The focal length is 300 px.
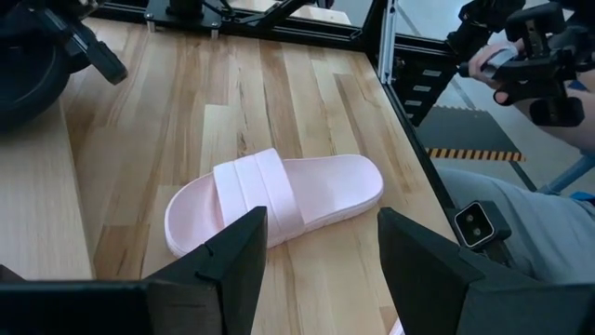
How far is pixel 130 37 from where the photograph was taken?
0.501 meters

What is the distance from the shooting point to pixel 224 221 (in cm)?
28.2

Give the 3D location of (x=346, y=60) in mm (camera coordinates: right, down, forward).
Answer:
(95, -222, 607)

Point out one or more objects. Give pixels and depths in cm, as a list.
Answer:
- pink slide (274, 202): 28.7 cm

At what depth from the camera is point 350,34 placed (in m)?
0.644

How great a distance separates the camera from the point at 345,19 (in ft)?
2.308

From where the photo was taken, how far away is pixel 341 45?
623 millimetres

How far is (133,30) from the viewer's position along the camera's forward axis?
1.693 ft

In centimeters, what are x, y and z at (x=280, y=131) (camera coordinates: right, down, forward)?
(-2.8, -5.5, 43.6)

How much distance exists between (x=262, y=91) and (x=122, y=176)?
0.244 meters

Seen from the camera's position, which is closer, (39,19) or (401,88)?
(39,19)

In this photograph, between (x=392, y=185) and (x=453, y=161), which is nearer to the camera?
(x=392, y=185)

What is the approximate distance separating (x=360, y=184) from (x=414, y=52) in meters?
0.439

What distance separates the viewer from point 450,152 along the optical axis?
1.885m

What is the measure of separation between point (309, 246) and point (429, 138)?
1791mm

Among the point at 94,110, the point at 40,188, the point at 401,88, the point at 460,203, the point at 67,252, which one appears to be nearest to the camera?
the point at 67,252

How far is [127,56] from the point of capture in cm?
47.0

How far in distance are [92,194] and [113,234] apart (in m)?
0.056
